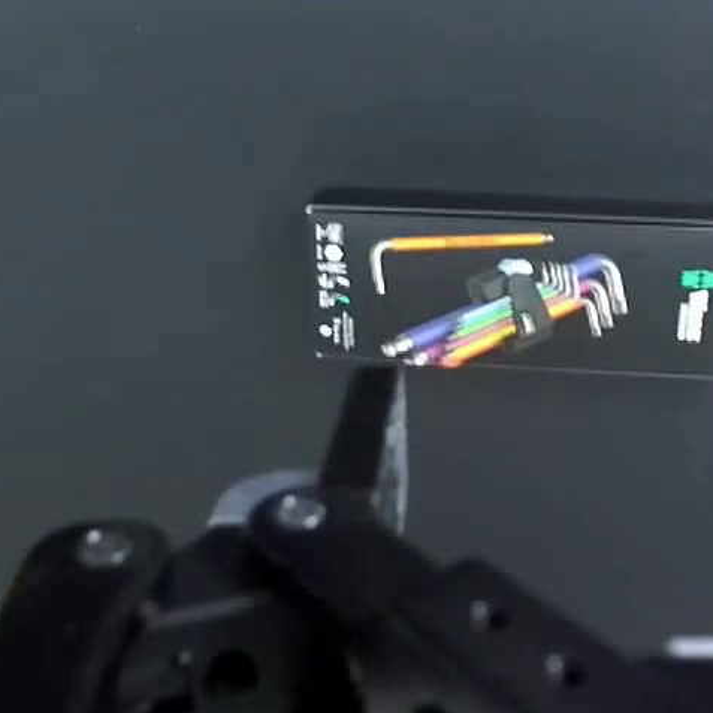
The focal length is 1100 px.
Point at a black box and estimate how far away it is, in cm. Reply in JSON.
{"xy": [464, 278], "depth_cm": 61.0}
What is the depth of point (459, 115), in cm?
60.5
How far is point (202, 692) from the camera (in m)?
0.114
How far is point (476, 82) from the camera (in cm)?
59.6
